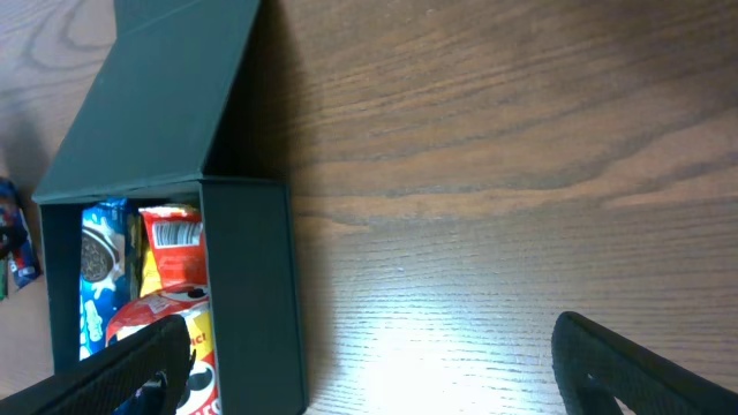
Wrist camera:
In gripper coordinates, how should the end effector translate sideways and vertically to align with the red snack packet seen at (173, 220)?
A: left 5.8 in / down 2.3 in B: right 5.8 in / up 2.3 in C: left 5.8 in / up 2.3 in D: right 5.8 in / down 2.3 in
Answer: A
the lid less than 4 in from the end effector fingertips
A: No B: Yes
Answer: A
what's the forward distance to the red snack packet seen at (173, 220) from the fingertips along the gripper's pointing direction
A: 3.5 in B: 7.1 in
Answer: B
